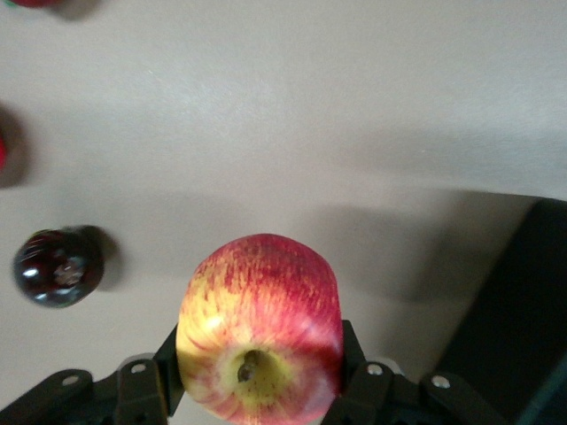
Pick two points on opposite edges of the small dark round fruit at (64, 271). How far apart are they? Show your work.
Real size ~ 6.0 cm
Opposite edges: (30, 237), (87, 294)
Size in the image = sqrt((87 - 30)**2 + (294 - 237)**2) = 81 px
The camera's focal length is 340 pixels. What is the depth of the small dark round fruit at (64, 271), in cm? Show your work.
Distance from the camera = focal length * real size / size in the image = 340 * 6.0 / 81 = 25.2 cm
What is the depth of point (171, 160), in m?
0.269
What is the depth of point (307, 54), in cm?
23.8
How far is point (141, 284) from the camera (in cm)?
30.2
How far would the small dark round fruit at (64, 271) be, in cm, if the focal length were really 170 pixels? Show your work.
Distance from the camera = focal length * real size / size in the image = 170 * 6.0 / 81 = 12.6 cm
